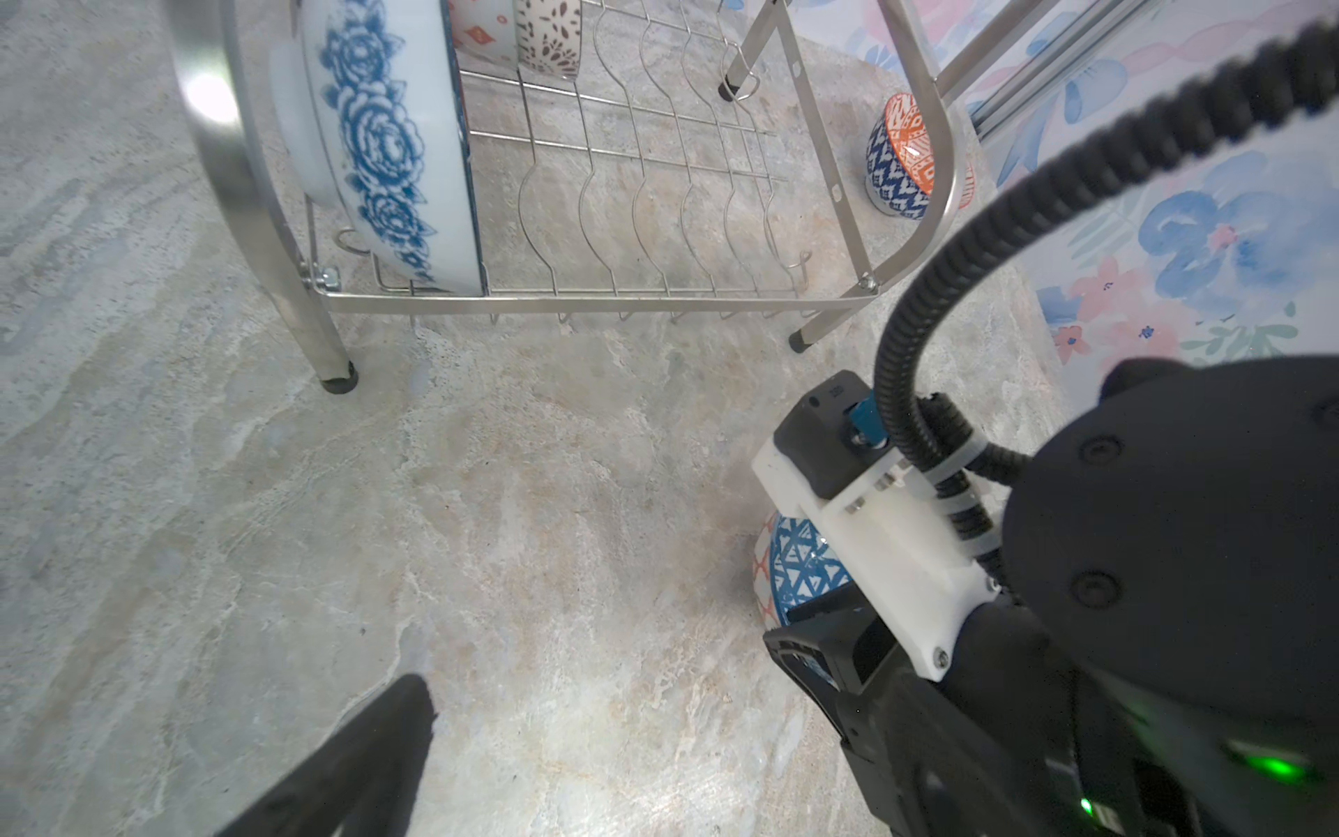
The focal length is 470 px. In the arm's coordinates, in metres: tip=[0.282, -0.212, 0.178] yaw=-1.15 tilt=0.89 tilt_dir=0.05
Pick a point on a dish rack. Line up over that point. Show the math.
Dish rack: pixel (746, 280)
Where the gripper would land: (521, 646)
Offset right in the picture: about 0.152 m
Offset up in the picture: about 0.244 m
Picture right, in the arm's axes = (cos(yaw), sin(yaw)) = (cos(-1.15), sin(-1.15)) = (0.408, -0.913)
Picture up, in the arm's axes = (-sin(yaw), cos(yaw)) = (0.913, 0.408)
Move = offset right * picture right + offset up * picture up = 0.152 * (0.408, -0.913) + 0.244 * (0.913, 0.408) = (0.285, -0.039) m
New position = tip + move = (0.282, -0.212) + (0.285, -0.039) = (0.567, -0.251) m
Distance to move = sqrt(0.285^2 + (-0.039)^2) = 0.288 m
Lined up before moving (within 0.02 m)? 0.288 >= 0.02, so no
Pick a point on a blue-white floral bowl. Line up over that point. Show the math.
Blue-white floral bowl: pixel (379, 54)
Where the gripper would land: (521, 646)
Offset right in the picture: about -0.076 m
Offset up in the picture: about 0.156 m
Picture right, in the arm's axes = (cos(yaw), sin(yaw)) = (cos(-1.15), sin(-1.15)) = (0.408, -0.913)
Picture up, in the arm's axes = (-sin(yaw), cos(yaw)) = (0.913, 0.408)
Move = offset right * picture right + offset up * picture up = -0.076 * (0.408, -0.913) + 0.156 * (0.913, 0.408) = (0.111, 0.133) m
New position = tip + move = (0.282, -0.212) + (0.111, 0.133) = (0.393, -0.079) m
Distance to move = sqrt(0.111^2 + 0.133^2) = 0.173 m
Lined up before moving (within 0.02 m)? 0.173 >= 0.02, so no
